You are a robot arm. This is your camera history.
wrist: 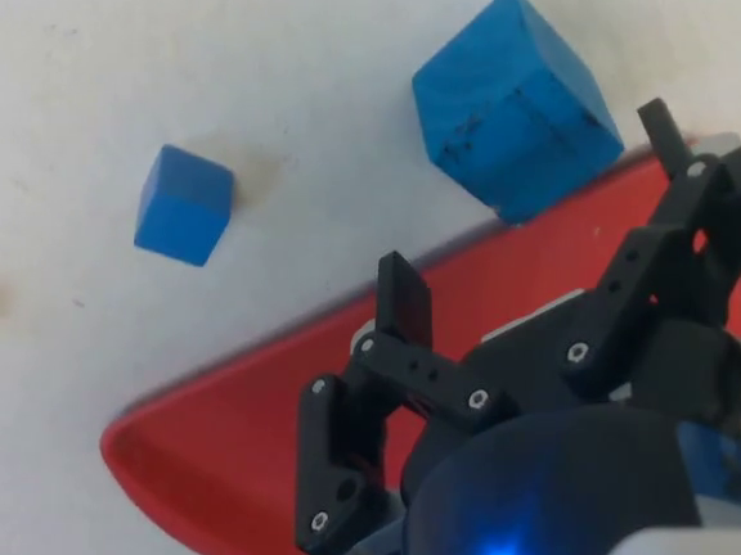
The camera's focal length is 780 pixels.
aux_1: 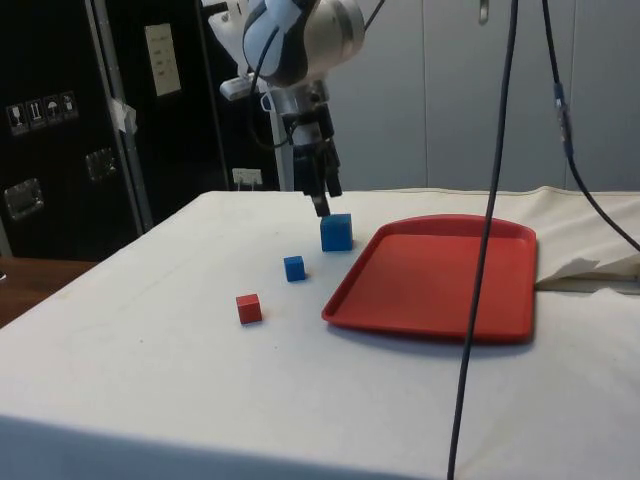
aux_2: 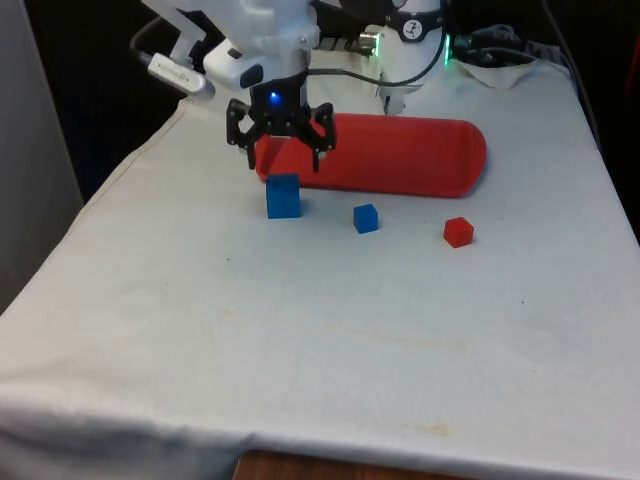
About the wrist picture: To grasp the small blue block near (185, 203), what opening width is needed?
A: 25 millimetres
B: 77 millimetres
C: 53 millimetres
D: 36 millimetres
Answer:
D
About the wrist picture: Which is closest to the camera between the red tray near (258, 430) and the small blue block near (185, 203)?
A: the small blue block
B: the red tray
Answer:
A
